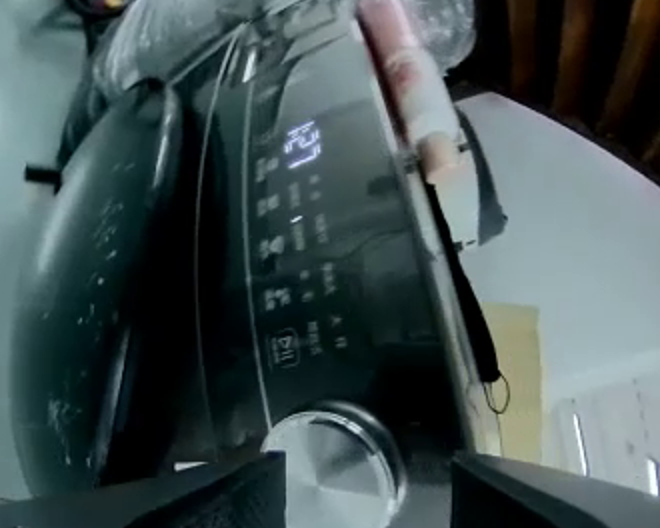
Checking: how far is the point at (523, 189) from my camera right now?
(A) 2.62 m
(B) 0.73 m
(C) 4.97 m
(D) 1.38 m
(D) 1.38 m

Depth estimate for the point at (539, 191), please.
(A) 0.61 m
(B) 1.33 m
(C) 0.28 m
(B) 1.33 m

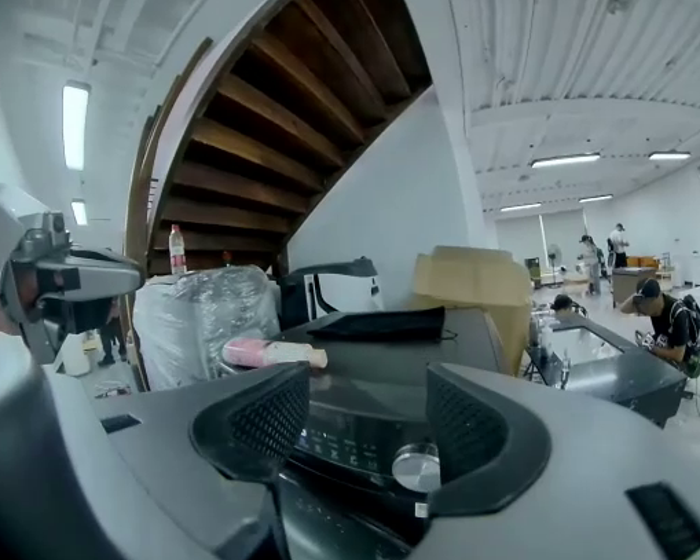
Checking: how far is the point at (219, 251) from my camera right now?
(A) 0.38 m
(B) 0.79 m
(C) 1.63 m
(C) 1.63 m

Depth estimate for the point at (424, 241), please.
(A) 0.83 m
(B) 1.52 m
(B) 1.52 m

